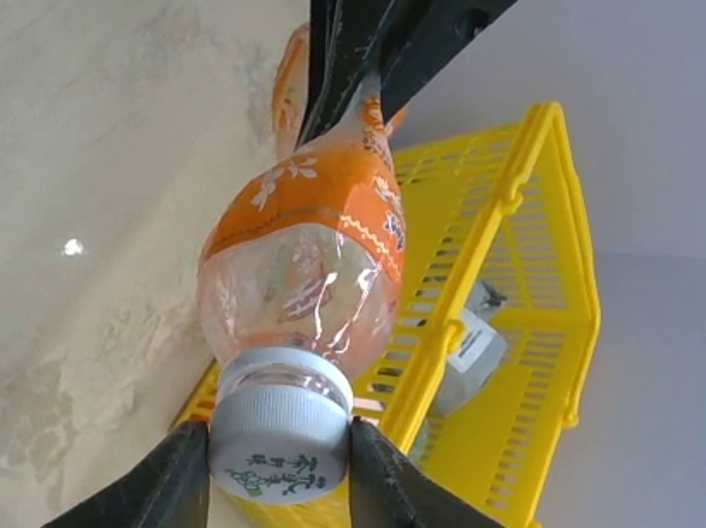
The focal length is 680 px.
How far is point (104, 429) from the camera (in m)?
0.549
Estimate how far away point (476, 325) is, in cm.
69.4
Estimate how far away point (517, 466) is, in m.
0.727
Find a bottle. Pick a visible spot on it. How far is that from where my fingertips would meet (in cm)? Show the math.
Where the fingertips would meet: at (277, 435), depth ~ 14.9 cm
Bottle: at (302, 258), depth ~ 15.9 cm
Forward = object depth - fingertip depth = 15.9 - 14.9 = 1.0 cm
Right of the fingertips ~ 0.6 cm
Down from the fingertips ~ -4.0 cm
Straight-line distance = sqrt(forward**2 + right**2 + down**2) = sqrt(1.0**2 + 0.6**2 + (-4.0)**2) = 4.2 cm
